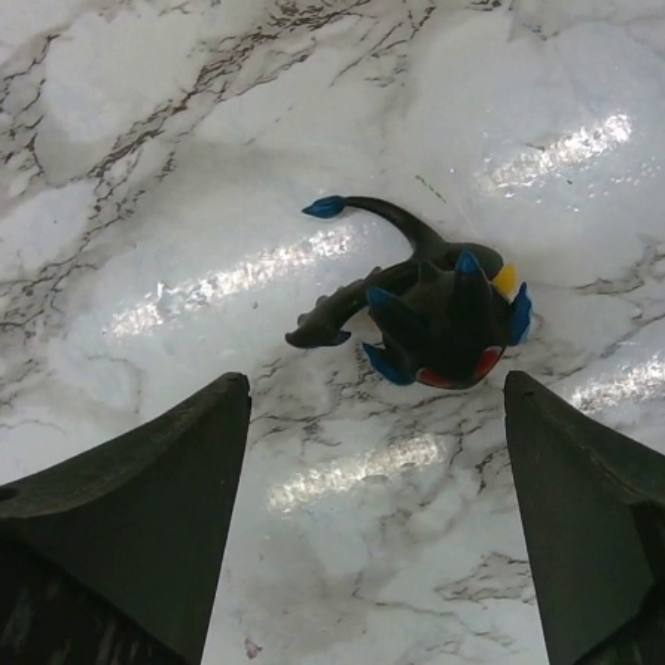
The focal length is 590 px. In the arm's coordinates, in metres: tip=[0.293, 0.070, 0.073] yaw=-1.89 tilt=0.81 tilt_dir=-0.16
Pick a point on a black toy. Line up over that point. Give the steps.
Black toy: pixel (445, 308)
Going straight down, the gripper lands at: (382, 380)
Offset right in the picture ≈ 0.018 m
Offset up in the picture ≈ 0.021 m
Picture right, in the arm's axes = (cos(yaw), sin(yaw)) = (cos(-1.89), sin(-1.89)) = (-0.314, -0.949)
Picture up, in the arm's axes = (-sin(yaw), cos(yaw)) = (0.949, -0.314)
Move = offset right × picture right + offset up × picture up = 0.018 × (-0.314, -0.949) + 0.021 × (0.949, -0.314) = (0.014, -0.024) m
New position = tip + move = (0.293, 0.070) + (0.014, -0.024) = (0.307, 0.046) m
Distance to move = √(0.014² + (-0.024)²) = 0.028 m
Lined up already (within 0.02 m)? 0.028 ≥ 0.02, so no
